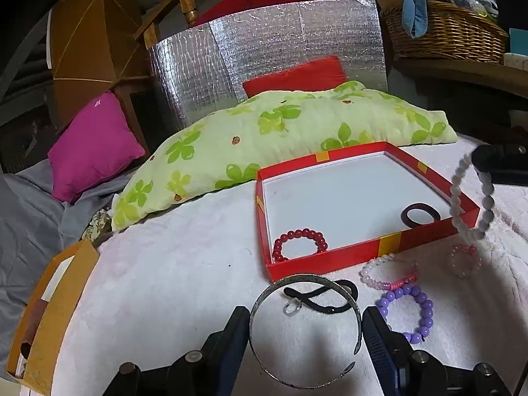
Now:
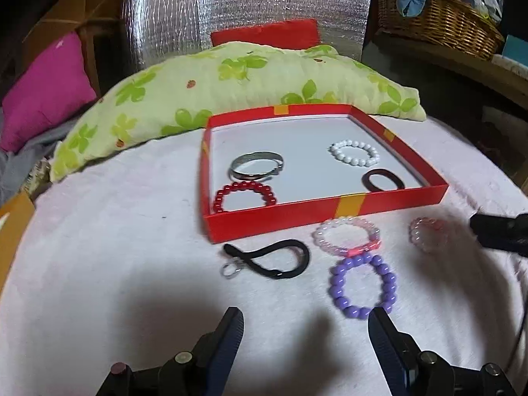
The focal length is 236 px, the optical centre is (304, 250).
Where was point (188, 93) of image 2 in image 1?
[235, 148]
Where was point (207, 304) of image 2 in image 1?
[272, 337]
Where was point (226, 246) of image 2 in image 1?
[286, 289]
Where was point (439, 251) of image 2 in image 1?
[474, 274]
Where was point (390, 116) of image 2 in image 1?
[423, 144]
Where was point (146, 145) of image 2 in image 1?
[202, 198]
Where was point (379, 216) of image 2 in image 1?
[417, 250]
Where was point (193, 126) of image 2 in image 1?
[244, 179]
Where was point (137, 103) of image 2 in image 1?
[188, 160]
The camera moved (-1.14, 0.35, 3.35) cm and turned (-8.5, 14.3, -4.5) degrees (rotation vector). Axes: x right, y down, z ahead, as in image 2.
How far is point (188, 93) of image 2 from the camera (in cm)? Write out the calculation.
In image 1: (235, 148)
Lens distortion: too large to triangulate
Estimated depth ~ 31.3 cm
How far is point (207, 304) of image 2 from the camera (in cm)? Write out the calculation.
In image 1: (272, 337)
Lens distortion: too large to triangulate
Estimated depth ~ 16.1 cm
